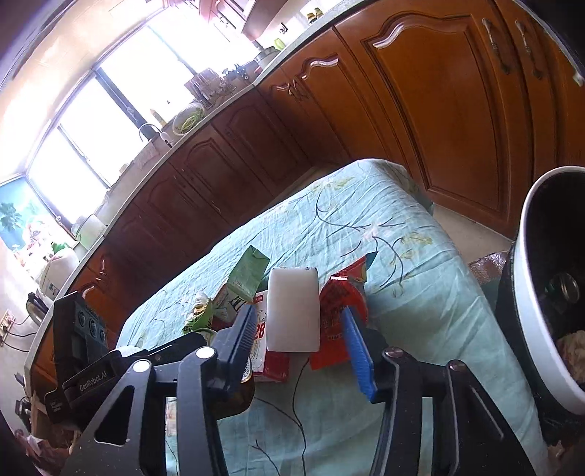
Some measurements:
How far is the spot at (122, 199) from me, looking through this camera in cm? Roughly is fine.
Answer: 148
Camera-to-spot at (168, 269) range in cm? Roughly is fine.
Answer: 140
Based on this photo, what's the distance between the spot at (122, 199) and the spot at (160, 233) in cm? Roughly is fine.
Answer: 72
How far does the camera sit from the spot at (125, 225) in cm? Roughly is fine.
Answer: 116
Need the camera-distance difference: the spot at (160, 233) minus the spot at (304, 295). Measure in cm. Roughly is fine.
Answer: 117
